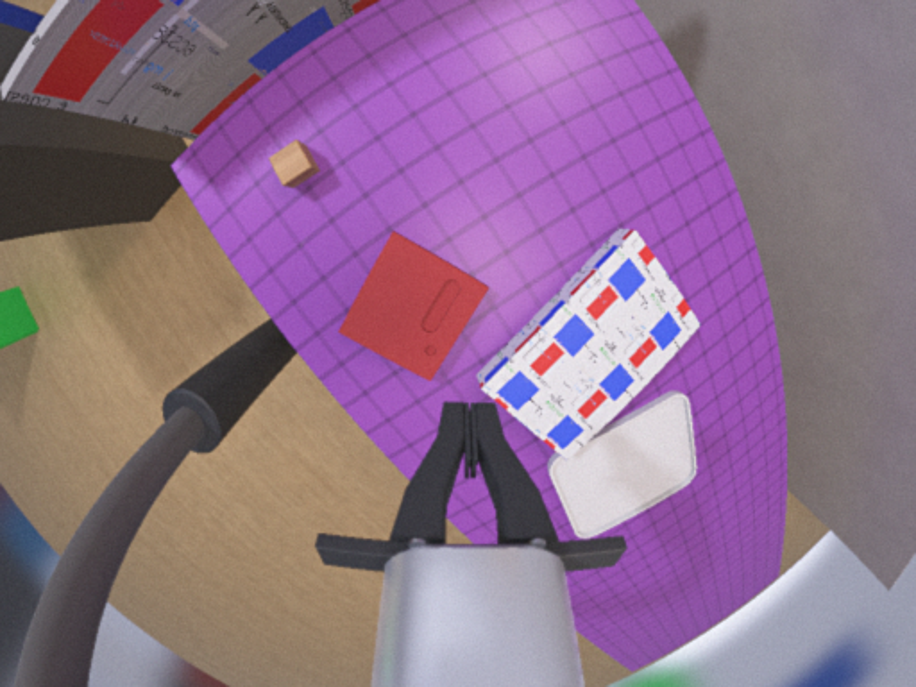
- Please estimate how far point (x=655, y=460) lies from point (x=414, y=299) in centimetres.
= 38.9
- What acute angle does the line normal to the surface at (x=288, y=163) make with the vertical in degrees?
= 0
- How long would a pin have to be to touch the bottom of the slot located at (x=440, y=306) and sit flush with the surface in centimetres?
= 0.4
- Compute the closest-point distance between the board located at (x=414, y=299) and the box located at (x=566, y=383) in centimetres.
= 4.1
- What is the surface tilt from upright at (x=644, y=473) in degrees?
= 90
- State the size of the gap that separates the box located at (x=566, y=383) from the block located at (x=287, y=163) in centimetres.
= 25.5
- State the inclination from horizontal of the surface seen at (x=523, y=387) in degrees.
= 0
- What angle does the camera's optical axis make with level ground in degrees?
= 71
